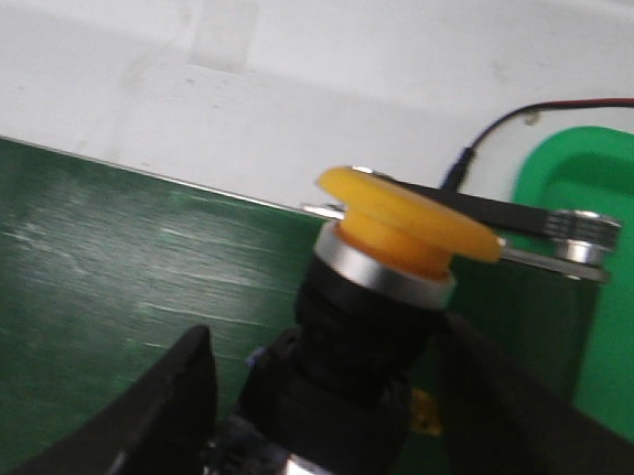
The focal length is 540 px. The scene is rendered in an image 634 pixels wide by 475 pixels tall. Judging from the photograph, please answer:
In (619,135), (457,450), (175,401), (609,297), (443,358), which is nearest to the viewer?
(457,450)

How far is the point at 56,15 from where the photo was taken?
0.288m

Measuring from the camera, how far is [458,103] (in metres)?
0.293

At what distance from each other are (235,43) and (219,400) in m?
0.183

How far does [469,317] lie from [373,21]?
17.2cm

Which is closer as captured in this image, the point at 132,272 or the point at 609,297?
the point at 132,272

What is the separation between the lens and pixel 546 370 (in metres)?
0.224

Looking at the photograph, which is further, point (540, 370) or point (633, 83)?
point (633, 83)

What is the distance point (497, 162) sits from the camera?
0.952 ft

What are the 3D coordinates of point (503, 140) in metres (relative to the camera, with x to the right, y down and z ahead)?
(0.100, -0.052, 0.291)

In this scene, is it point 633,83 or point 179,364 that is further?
point 633,83

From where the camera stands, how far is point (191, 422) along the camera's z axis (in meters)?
0.106

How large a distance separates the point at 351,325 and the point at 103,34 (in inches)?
10.04

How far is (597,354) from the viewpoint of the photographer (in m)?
0.291

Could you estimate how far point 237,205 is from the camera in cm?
22.0

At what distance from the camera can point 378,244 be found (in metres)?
0.102

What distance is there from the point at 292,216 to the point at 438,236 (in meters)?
0.126

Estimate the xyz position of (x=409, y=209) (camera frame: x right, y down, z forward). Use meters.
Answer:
(0.017, -0.005, 0.100)

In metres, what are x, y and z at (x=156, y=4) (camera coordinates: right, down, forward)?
(-0.087, -0.125, 0.290)

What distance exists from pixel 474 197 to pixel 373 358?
0.505 ft

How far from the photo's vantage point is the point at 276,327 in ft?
0.722

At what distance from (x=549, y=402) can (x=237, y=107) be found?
0.235 meters

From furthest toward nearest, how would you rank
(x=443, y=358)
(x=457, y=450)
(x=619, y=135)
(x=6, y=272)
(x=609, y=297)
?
(x=609, y=297) > (x=619, y=135) > (x=6, y=272) > (x=443, y=358) > (x=457, y=450)
